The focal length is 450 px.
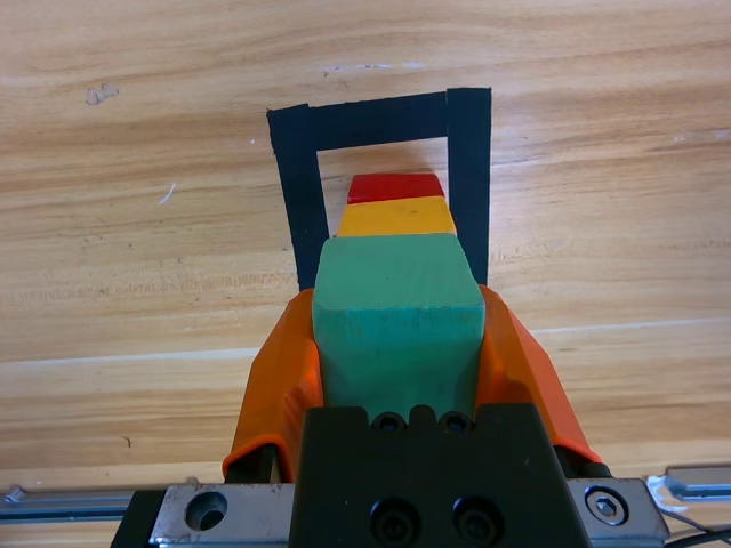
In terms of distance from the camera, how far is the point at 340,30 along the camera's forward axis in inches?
7.56

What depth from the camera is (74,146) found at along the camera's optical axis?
218 mm

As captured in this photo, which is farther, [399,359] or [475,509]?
[399,359]

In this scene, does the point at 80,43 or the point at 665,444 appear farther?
the point at 665,444

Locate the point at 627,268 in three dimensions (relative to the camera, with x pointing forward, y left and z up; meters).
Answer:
(0.234, -0.138, 0.005)

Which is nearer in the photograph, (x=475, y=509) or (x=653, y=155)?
(x=475, y=509)

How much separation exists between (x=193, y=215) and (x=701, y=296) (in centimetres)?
27.3

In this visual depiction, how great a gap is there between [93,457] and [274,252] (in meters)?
0.21

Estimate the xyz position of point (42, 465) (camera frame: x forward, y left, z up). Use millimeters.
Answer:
(317, 229, -134)

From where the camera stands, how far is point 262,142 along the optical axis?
0.21 meters

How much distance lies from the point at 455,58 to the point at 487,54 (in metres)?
0.01

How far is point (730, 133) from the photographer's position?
8.01 inches

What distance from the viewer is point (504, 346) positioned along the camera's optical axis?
0.343 feet

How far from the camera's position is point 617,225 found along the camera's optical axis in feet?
0.74

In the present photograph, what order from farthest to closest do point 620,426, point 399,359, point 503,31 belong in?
1. point 620,426
2. point 503,31
3. point 399,359

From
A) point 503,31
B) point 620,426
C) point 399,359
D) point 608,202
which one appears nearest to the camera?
point 399,359

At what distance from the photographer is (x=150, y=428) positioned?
0.30m

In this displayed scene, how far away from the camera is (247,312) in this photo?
25.5 cm

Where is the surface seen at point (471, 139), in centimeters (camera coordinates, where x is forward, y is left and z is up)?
(21.0, -5.0, 6.4)

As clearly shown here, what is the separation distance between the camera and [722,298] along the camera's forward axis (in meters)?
0.24

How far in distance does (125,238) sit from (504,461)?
231 mm

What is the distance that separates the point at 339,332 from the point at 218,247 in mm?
152

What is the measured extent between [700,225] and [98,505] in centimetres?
41.2
